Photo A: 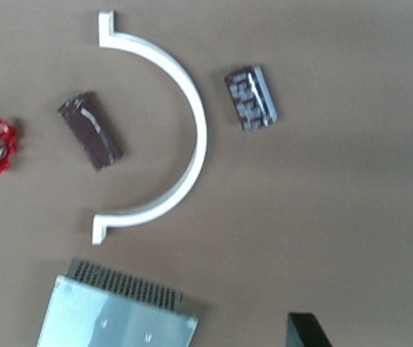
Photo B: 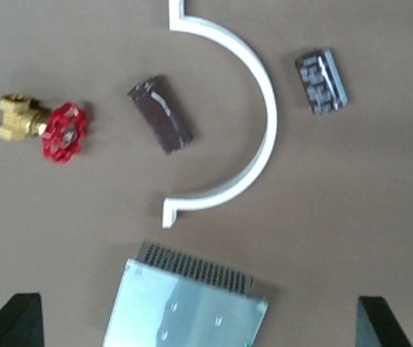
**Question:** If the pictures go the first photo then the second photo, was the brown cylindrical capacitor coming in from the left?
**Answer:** yes

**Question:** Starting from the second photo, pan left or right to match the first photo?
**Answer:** right

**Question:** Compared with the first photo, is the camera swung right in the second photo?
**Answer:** no

